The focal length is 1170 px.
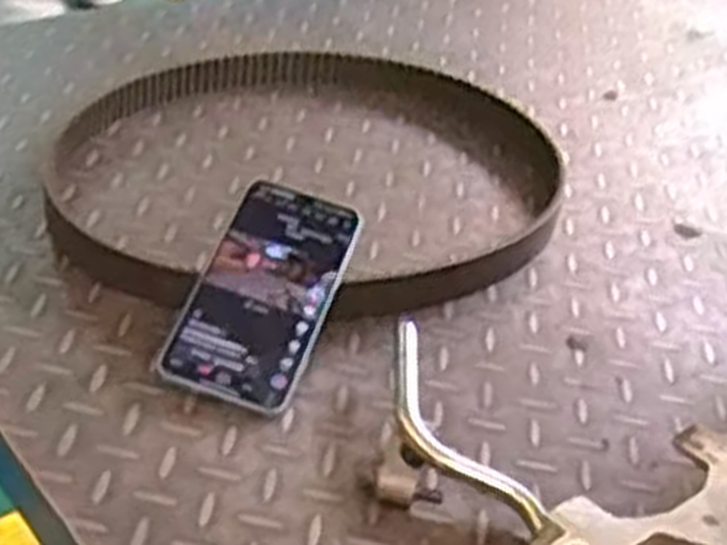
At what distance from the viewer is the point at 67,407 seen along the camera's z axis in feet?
2.01

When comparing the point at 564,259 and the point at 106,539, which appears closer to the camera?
the point at 106,539

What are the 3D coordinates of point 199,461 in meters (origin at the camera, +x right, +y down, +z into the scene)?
(-0.084, 0.098, 0.595)

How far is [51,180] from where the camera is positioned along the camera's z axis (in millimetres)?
787

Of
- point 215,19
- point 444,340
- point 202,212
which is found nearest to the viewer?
point 444,340

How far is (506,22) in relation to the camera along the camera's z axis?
1.07 meters

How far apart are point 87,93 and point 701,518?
60.9 cm

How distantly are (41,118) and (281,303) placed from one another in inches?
11.64

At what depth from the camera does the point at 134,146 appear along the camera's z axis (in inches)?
33.15

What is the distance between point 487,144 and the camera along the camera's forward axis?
0.91 m

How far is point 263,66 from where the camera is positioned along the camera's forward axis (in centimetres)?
94.4

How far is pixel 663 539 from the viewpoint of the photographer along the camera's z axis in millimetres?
414

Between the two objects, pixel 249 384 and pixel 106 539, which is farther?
pixel 249 384

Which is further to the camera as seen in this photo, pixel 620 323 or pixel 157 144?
pixel 157 144

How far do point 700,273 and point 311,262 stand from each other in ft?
0.91

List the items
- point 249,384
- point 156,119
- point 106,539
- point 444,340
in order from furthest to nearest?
point 156,119 → point 444,340 → point 249,384 → point 106,539

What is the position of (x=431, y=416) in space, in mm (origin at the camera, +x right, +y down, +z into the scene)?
(37, 80, 647)

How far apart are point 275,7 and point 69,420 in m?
0.56

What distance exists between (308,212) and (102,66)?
1.059ft

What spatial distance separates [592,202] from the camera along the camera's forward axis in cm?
85.5

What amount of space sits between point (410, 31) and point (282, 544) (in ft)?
1.93

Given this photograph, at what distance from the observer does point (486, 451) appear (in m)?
0.63

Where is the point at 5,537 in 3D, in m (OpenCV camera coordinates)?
(-0.425, 0.314, 1.353)
